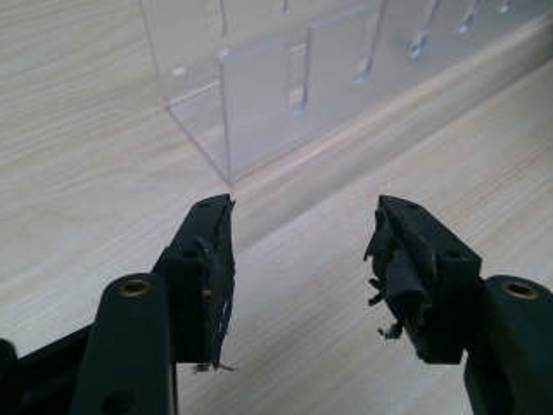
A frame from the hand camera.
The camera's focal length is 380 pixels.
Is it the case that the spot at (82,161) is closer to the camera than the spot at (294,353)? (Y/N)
N
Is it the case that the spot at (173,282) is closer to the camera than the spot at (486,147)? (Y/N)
Y
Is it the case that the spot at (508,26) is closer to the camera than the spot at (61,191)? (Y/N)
N
